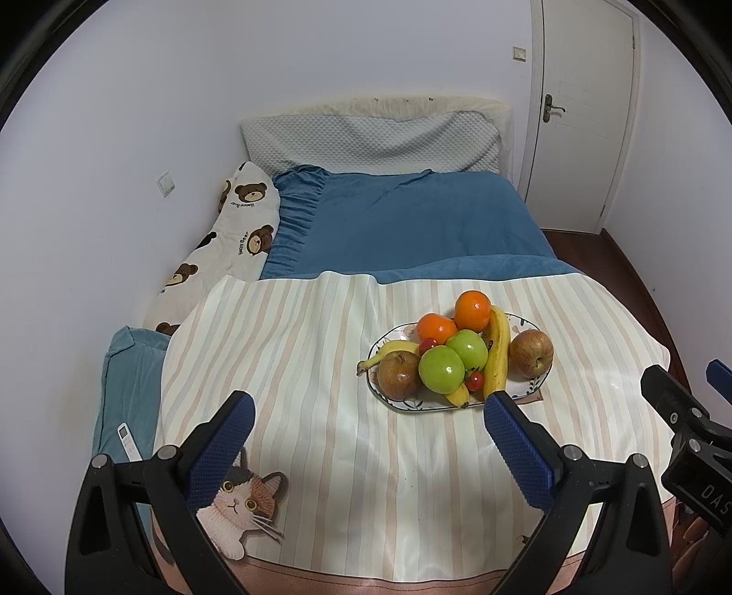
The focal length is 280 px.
I'd like to know which is nearer the camera: the spot at pixel column 551, row 199 or the teddy bear pillow seen at column 229, row 243.
teddy bear pillow seen at column 229, row 243
Find the depth of the spot at pixel column 491, row 515. (Unit: m) Leave out the unit.
0.238
Checking: how far is the spot at pixel column 502, row 462 from my camera right now (m)? Leave out the unit.
0.275
Now find how far the teddy bear pillow seen at column 229, row 243 is from the spot at pixel column 491, row 515. (Unit: m) Leave out the unit.
1.226
Report the depth value at the spot at pixel column 513, row 444. (Unit: m) Leave out the unit.
0.082
Estimate the distance from the camera to the spot at pixel column 238, row 240. (Unit: m) Leave out the unit.
1.079
The spot at pixel column 287, row 287 further away than the spot at pixel column 416, row 191?
No.
The spot at pixel column 238, row 240 from the spot at pixel column 513, row 444, distance (m)? Leave out the unit.
1.214
